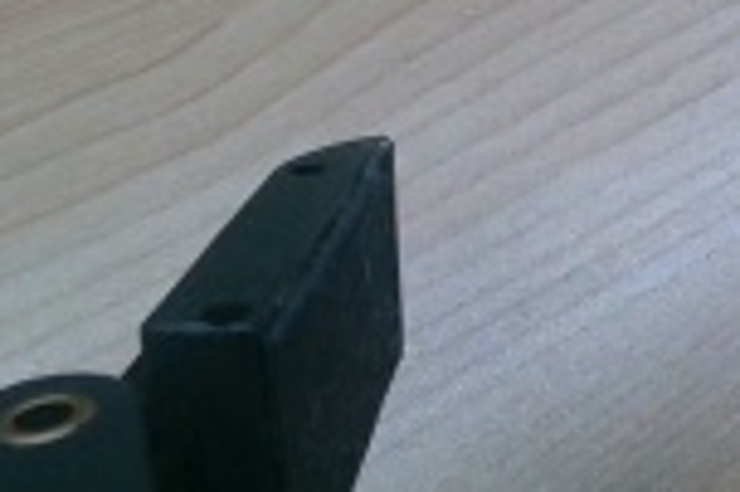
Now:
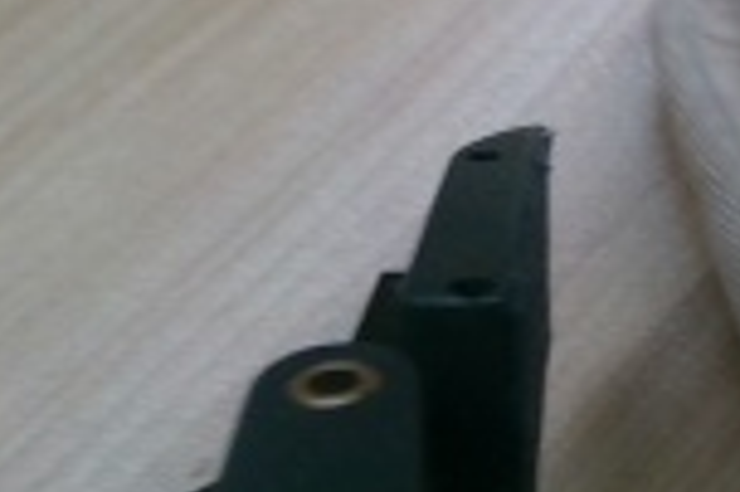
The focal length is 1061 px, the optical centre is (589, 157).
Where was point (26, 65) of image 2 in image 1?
out of view
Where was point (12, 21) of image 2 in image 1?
out of view
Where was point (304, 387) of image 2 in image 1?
on the gripper
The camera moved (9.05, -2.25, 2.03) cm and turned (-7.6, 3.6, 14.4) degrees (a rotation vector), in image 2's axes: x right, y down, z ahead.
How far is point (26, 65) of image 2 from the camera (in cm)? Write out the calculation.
Match in image 1: out of view, so can't triangulate
Depth by eye: about 14.8 cm
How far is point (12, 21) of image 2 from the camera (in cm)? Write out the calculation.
Match in image 1: out of view, so can't triangulate
Depth by eye: about 15.1 cm
